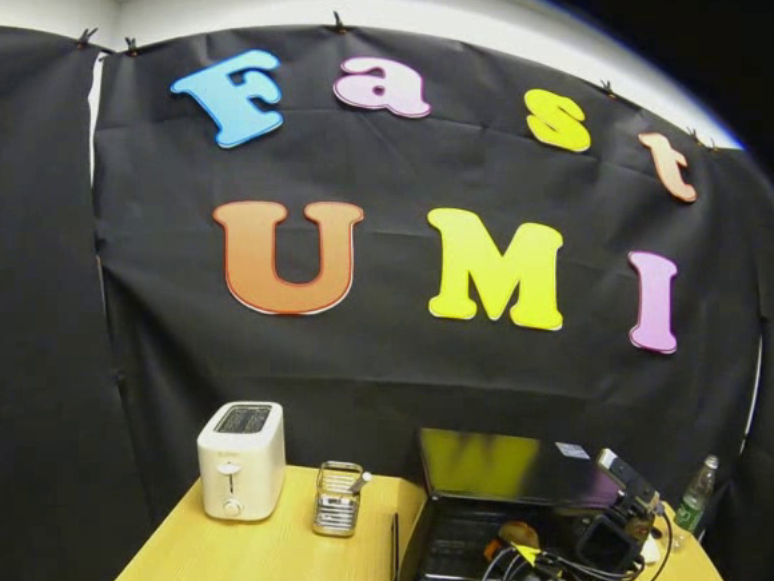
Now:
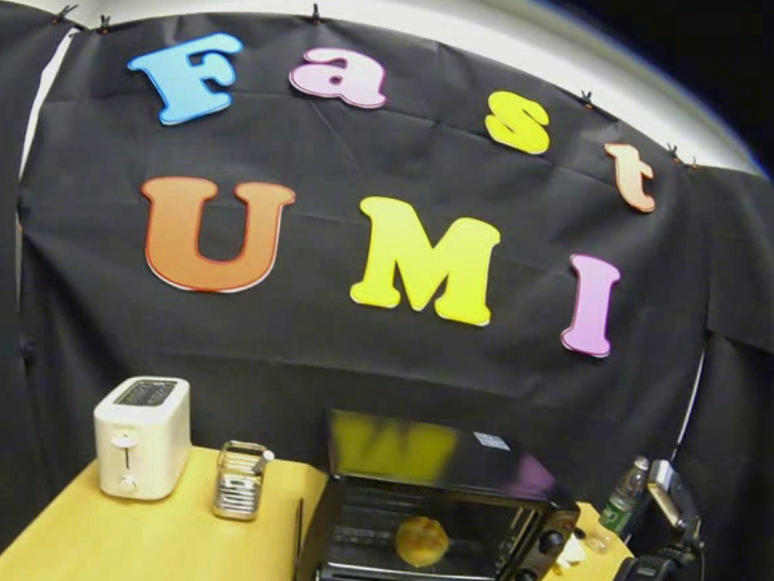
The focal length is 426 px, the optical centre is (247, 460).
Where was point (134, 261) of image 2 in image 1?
[215, 288]
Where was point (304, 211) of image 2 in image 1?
[375, 227]
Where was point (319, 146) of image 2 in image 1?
[377, 159]
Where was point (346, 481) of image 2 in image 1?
[437, 497]
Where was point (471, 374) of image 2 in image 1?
[549, 379]
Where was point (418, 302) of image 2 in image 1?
[494, 311]
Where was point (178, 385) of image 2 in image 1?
[272, 409]
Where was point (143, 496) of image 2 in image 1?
[246, 517]
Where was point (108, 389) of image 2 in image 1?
[206, 416]
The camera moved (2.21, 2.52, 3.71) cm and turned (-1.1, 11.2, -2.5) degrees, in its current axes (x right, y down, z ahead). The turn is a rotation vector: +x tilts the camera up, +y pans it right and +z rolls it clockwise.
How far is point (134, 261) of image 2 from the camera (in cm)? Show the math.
Same point in image 1: (215, 288)
Lens distortion: too large to triangulate
Depth by eye: about 76.3 cm
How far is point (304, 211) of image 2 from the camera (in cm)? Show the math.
Same point in image 1: (375, 227)
Lens distortion: too large to triangulate
Depth by eye: about 74.3 cm
